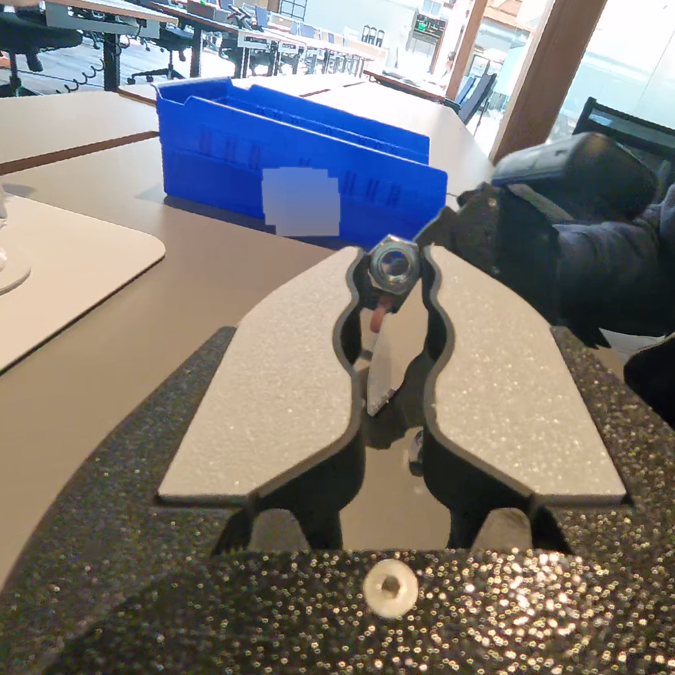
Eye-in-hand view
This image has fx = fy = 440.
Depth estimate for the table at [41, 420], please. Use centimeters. Around 22.4 centimeters.
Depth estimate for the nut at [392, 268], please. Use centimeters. Around 13.9 centimeters.
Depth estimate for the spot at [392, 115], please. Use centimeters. Around 156.8 centimeters.
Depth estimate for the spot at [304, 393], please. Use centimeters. Around 8.1 centimeters.
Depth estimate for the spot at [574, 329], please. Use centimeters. Around 41.7 centimeters.
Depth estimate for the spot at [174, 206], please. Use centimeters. Around 44.4 centimeters.
